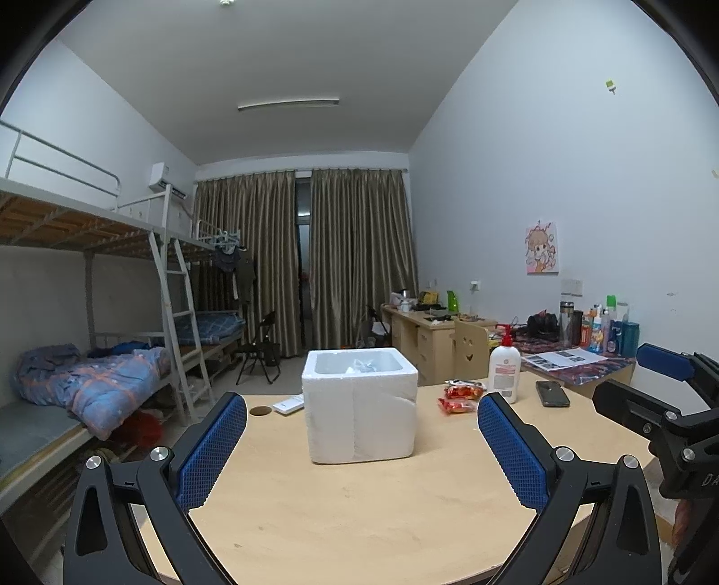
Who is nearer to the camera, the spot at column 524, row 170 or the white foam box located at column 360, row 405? the white foam box located at column 360, row 405
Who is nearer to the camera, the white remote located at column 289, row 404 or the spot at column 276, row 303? the white remote located at column 289, row 404
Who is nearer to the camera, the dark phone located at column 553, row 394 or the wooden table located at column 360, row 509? the wooden table
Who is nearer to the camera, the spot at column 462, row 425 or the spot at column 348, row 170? the spot at column 462, row 425
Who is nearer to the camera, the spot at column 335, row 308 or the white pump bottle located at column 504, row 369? the white pump bottle located at column 504, row 369
